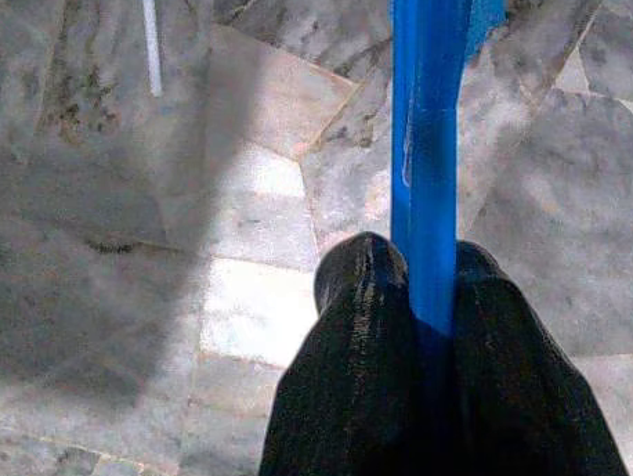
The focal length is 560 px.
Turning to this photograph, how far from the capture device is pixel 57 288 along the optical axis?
0.87 metres

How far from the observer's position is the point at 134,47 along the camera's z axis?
1085mm

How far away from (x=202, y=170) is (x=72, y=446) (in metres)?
0.44

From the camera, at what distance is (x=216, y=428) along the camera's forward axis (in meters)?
0.76

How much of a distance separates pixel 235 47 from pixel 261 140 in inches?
8.88

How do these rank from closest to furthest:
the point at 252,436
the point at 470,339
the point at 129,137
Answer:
1. the point at 470,339
2. the point at 252,436
3. the point at 129,137

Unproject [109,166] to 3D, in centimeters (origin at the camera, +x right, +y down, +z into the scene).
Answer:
(-33.9, -11.7, 96.1)

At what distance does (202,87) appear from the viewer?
3.367 feet

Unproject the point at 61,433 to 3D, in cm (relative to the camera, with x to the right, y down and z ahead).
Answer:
(-33.8, 26.1, 77.4)

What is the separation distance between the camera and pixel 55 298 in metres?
0.86

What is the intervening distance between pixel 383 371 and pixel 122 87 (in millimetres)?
1078

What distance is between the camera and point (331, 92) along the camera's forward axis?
997 mm

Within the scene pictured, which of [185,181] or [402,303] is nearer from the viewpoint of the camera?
[402,303]

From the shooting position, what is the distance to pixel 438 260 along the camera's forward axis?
0.229ft

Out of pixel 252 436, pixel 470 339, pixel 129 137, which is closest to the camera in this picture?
pixel 470 339

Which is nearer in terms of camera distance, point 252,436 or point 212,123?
point 252,436

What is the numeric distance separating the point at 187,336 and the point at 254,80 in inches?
18.73

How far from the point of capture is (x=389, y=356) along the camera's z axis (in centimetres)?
6.3

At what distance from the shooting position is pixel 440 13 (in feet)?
0.21

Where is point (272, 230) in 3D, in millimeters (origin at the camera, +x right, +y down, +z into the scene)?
(-65, -12, 881)

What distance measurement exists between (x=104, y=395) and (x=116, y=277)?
0.572 feet

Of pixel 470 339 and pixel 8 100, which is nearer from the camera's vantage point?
pixel 470 339

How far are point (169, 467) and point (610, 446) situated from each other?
770mm
